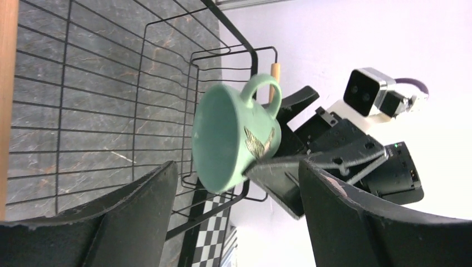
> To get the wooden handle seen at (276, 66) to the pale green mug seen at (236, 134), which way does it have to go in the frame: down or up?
Down.
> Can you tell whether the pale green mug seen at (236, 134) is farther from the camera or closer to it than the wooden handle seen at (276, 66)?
Closer.
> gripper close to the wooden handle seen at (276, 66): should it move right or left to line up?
Right.
